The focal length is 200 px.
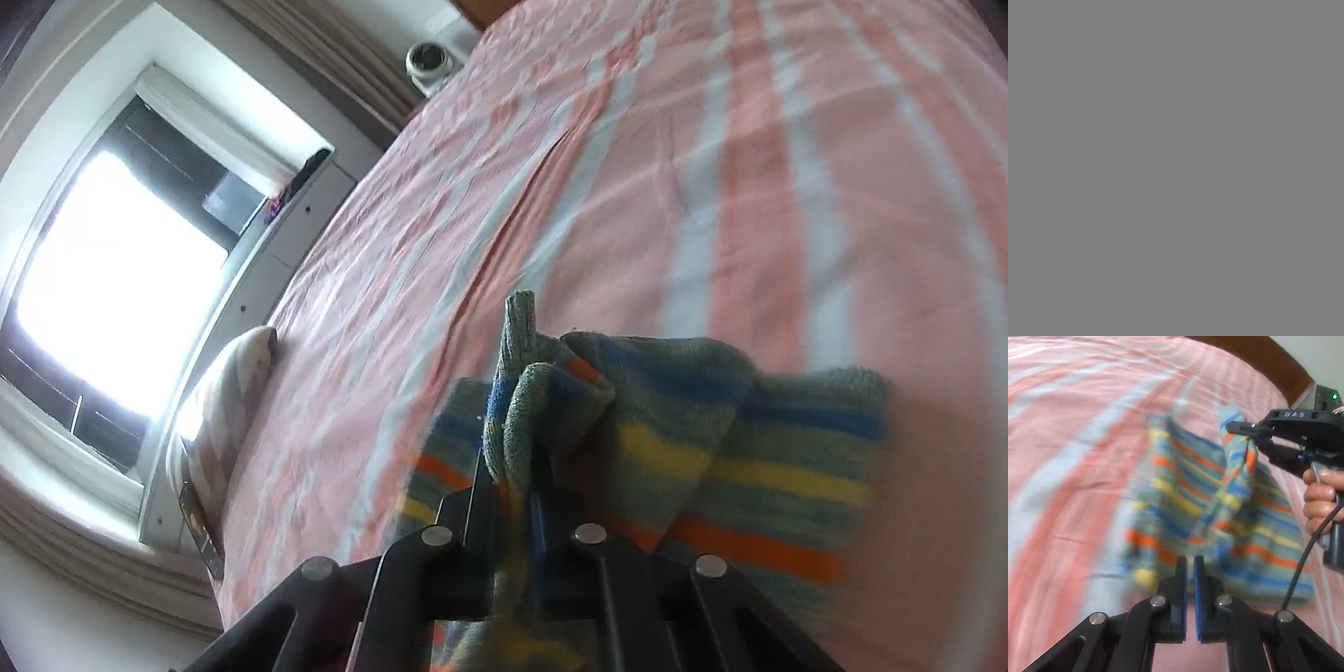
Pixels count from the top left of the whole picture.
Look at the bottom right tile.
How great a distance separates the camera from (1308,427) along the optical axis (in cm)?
14.8

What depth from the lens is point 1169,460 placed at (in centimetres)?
21.7

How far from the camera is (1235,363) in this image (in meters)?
1.08

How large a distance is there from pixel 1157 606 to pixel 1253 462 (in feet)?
0.66

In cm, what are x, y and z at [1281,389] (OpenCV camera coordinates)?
(90.1, -102.6, 133.7)

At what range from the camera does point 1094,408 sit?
0.696ft

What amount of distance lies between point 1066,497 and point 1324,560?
0.776 ft

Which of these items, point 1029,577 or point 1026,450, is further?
point 1026,450

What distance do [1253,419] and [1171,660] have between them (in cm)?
83.4

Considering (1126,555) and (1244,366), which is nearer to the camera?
(1126,555)

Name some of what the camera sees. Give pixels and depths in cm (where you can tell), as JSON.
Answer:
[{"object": "wooden headboard", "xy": [1222, 336]}, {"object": "pink striped bed", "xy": [1031, 444], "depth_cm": 13.9}]

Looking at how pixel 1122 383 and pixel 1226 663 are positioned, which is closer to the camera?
pixel 1226 663

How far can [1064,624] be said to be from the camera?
8.3cm

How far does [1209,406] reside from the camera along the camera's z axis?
1.569 ft

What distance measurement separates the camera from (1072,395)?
8.18 inches

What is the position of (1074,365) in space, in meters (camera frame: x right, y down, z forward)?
(-0.197, -0.262, 0.266)

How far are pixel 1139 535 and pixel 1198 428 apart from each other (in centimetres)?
24.9

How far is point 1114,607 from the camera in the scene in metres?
0.10
